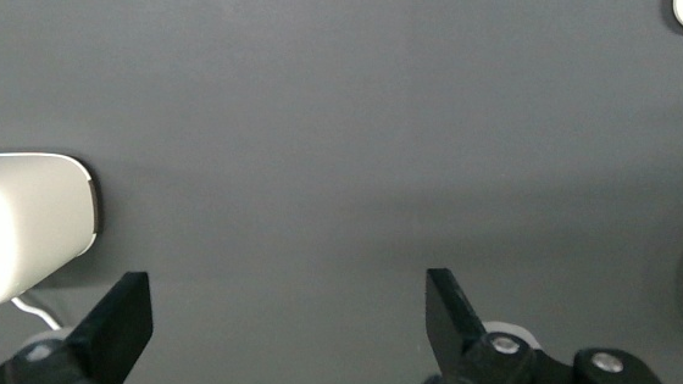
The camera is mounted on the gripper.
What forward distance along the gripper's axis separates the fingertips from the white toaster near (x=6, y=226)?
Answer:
27.8 cm
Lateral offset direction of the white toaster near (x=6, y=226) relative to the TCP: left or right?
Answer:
Left
